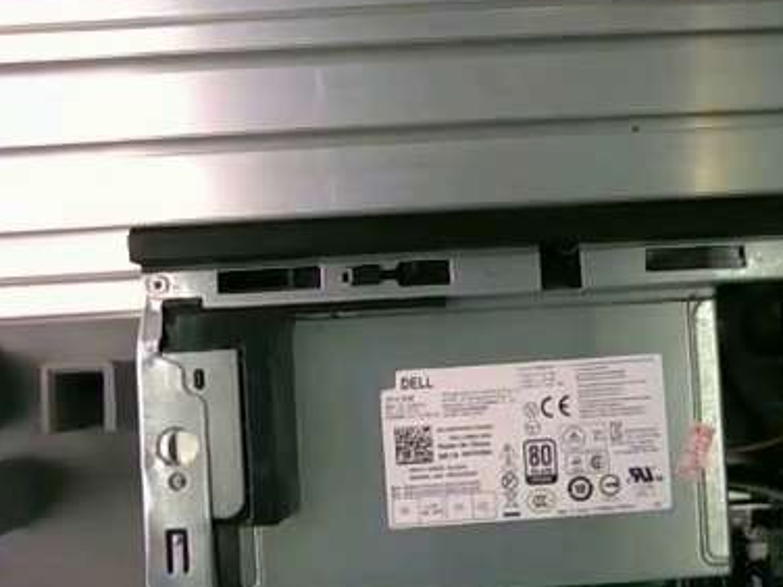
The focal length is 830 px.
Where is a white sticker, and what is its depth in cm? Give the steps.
Location: (515, 440)
Edge pixels: (383, 451), (666, 431)
Size in the image = √((666 - 383)² + (451 - 431)²) = 284 px
Actual size ≈ 7.7 cm
Depth = focal length × actual size / size in the image = 830 × 7.7 / 284 = 22.5 cm
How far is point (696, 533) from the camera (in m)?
0.22
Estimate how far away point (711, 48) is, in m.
0.39
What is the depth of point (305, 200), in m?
0.38
